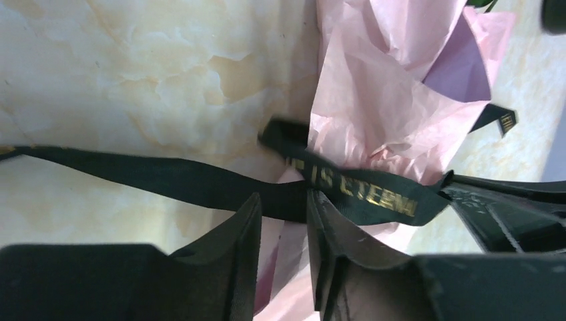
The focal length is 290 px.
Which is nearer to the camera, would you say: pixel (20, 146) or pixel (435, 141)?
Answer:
Pixel (20, 146).
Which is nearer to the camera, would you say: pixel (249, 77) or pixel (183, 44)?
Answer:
Pixel (183, 44).
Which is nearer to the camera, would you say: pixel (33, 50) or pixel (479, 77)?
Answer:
Pixel (33, 50).
